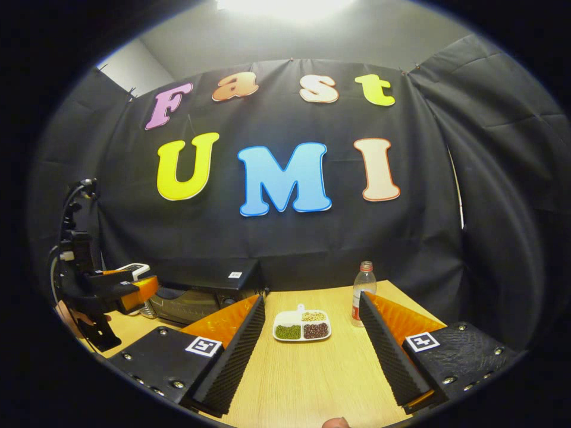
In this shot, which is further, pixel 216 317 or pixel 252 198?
pixel 252 198

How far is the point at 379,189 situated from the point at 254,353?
71.6cm

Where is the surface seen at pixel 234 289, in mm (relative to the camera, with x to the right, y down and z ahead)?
(-117, 184, 377)

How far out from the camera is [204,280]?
1.367ft

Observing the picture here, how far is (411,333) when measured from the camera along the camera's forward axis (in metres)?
0.065

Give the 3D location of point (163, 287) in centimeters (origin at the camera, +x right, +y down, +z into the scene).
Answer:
(-33.9, 21.8, 40.1)

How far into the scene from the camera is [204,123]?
69.0 cm

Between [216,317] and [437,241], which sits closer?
[216,317]

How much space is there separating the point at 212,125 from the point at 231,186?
333 millimetres

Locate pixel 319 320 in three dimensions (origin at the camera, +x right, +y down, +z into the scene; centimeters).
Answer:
(8.6, 33.5, 44.4)

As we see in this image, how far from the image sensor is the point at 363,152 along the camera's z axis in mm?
647

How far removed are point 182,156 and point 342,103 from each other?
72.4 cm

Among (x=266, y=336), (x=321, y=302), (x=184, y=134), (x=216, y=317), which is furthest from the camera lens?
(x=184, y=134)

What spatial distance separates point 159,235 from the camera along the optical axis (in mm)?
716

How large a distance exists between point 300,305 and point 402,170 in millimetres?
683

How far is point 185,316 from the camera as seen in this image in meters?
0.400

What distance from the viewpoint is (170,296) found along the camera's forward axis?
400mm

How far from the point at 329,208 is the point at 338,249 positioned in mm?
175

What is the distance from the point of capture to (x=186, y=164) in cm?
69.7

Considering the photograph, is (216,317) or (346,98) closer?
(216,317)

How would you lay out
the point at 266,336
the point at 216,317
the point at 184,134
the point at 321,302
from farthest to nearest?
1. the point at 184,134
2. the point at 321,302
3. the point at 266,336
4. the point at 216,317

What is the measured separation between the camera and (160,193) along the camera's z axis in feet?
2.315

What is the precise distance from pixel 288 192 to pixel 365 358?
60.7cm
